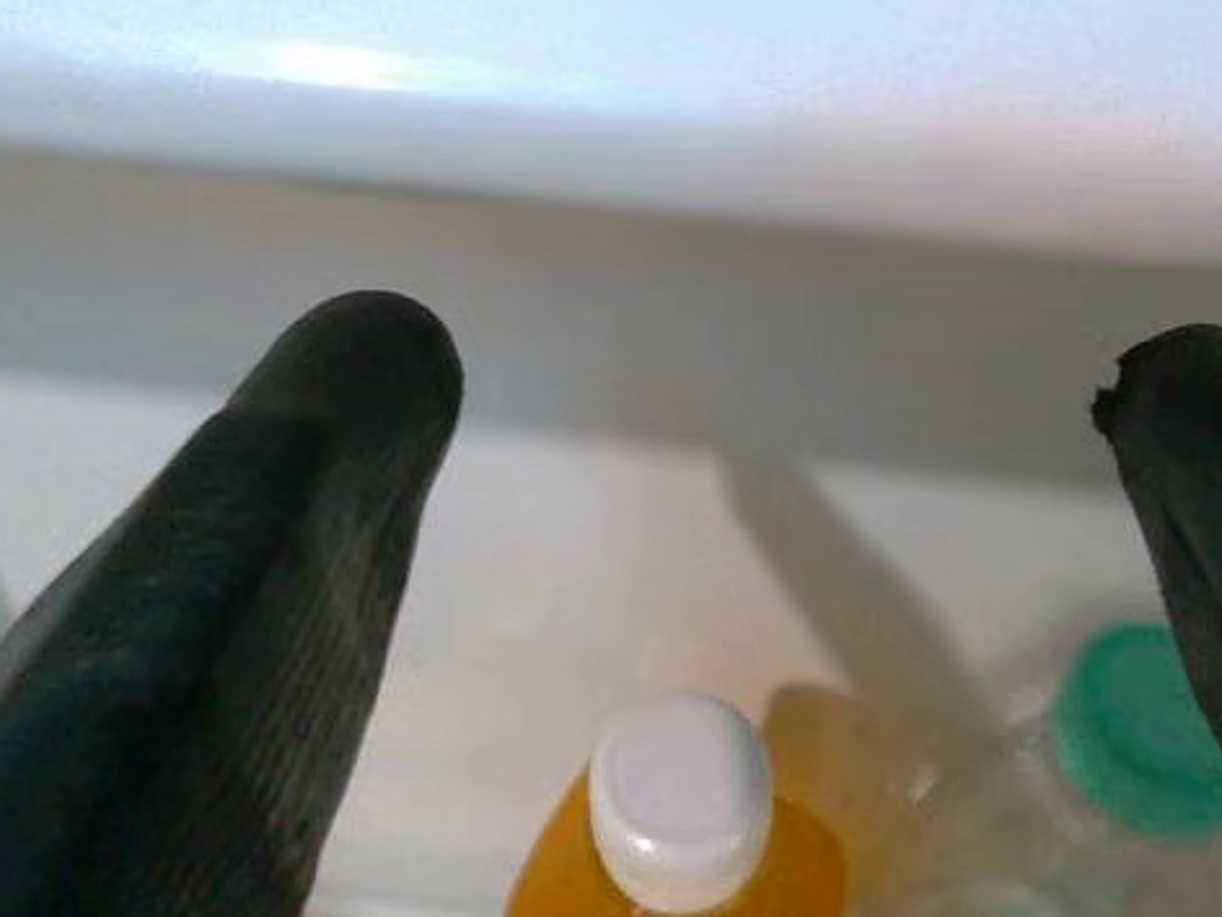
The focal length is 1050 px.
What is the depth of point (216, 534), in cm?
6.2
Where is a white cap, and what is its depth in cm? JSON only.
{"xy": [677, 773], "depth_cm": 16.1}
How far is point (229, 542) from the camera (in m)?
0.062
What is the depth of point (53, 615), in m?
0.061
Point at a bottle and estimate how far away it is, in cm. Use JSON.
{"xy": [671, 845], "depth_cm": 15.4}
